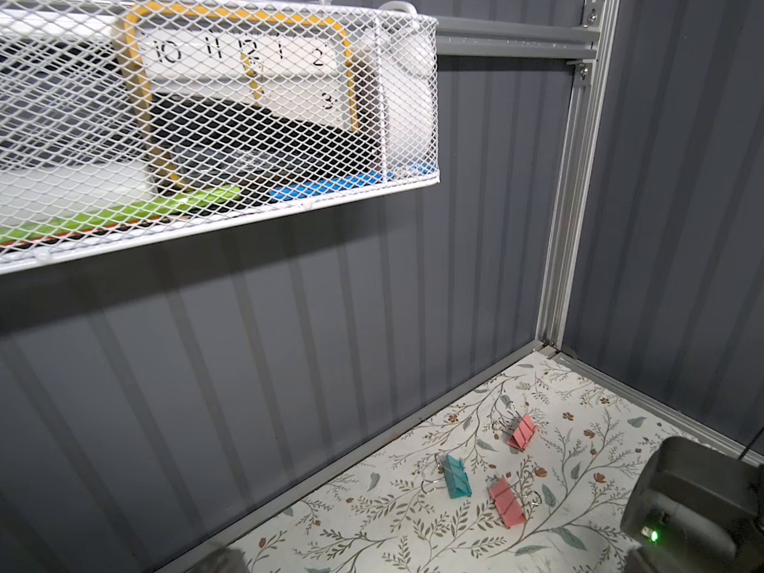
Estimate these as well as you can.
### how far till the fingertips are even with the teal clip
Give it in centimetres. Return JSON.
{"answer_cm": 31.1}

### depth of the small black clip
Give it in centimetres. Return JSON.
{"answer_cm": null}

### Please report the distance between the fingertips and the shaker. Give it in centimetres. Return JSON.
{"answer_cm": null}

